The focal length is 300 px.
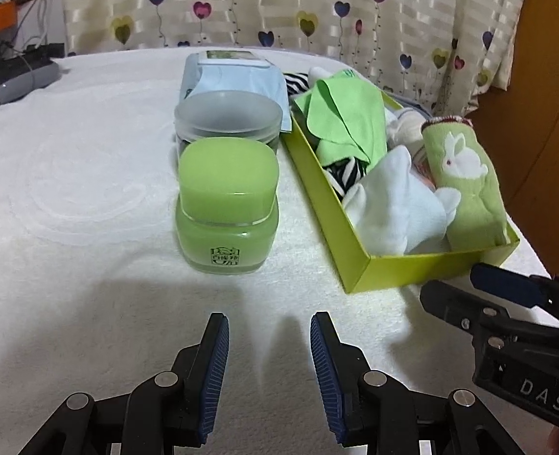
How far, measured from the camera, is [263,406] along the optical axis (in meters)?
0.12

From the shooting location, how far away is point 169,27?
0.58m

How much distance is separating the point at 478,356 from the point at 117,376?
15.6cm

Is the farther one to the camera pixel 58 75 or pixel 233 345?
pixel 58 75

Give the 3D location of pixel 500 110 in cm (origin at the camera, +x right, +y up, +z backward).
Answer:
(75.1, 40.7, -76.4)

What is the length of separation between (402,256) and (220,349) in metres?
0.10

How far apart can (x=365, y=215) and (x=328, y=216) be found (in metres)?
0.03

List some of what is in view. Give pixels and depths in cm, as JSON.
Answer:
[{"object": "green jar", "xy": [227, 214], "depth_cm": 13.1}, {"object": "white-covered table", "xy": [24, 204], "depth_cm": 17.3}]

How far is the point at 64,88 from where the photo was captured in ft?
1.10

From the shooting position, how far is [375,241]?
0.16m

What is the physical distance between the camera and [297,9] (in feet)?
2.12

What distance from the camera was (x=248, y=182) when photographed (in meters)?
0.13

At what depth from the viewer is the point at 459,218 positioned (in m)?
0.18

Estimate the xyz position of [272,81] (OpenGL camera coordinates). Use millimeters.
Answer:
(-5, 125, -237)

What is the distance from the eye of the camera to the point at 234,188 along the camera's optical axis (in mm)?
128

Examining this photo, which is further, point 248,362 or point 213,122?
point 213,122

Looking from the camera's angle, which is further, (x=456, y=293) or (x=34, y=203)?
(x=34, y=203)

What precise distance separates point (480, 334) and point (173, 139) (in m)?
0.27
